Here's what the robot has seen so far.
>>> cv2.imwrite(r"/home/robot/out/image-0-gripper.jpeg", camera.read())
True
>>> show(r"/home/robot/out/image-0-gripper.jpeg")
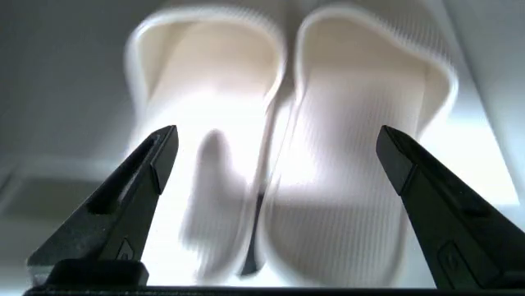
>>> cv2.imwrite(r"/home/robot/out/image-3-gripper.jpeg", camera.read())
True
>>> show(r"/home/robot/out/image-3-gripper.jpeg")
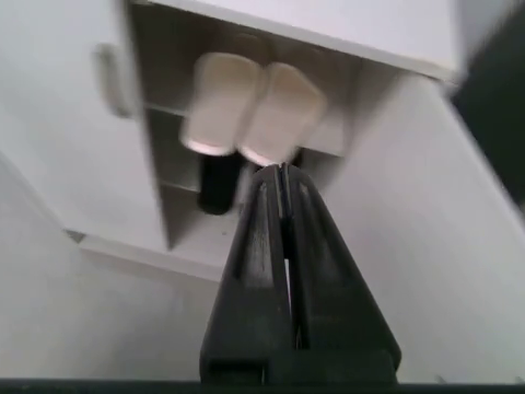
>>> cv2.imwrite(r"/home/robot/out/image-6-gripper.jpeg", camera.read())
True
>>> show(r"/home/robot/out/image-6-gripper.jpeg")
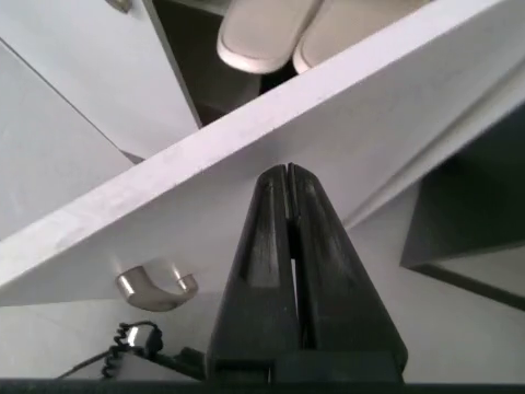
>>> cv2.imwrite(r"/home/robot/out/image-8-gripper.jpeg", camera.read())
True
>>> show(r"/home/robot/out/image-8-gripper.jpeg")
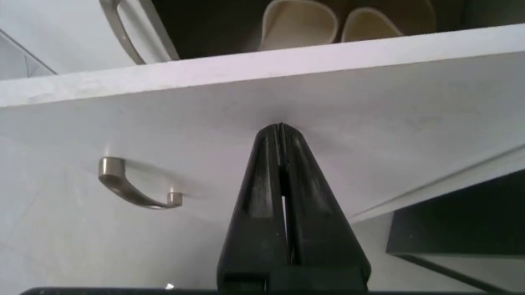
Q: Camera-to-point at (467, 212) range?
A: 21.2 inches
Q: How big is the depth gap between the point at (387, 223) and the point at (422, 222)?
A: 9.0 inches
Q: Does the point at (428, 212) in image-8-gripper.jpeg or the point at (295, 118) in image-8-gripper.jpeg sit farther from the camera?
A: The point at (428, 212) in image-8-gripper.jpeg
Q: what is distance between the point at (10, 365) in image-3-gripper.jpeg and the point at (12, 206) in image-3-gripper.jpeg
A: 15.3 inches
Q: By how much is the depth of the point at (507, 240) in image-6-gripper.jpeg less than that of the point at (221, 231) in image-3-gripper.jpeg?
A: 18.5 inches
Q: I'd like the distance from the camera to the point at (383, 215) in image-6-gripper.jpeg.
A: 39.1 inches
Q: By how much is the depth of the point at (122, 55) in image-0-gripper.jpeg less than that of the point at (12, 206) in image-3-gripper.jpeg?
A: 27.1 inches
